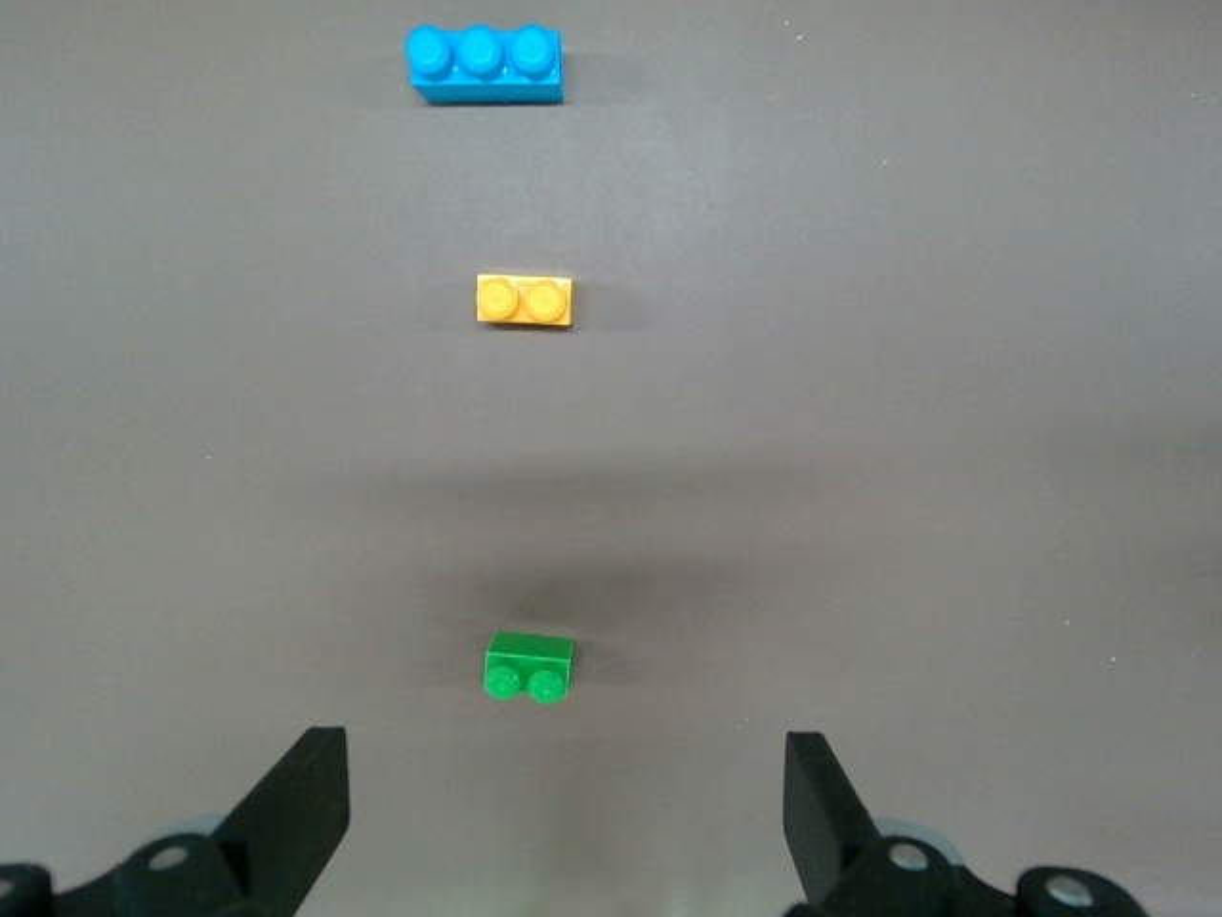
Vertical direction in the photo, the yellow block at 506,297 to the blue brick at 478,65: up.
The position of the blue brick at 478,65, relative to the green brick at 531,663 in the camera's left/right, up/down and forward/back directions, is 2.2 cm left, 39.1 cm up and 9.4 cm back.
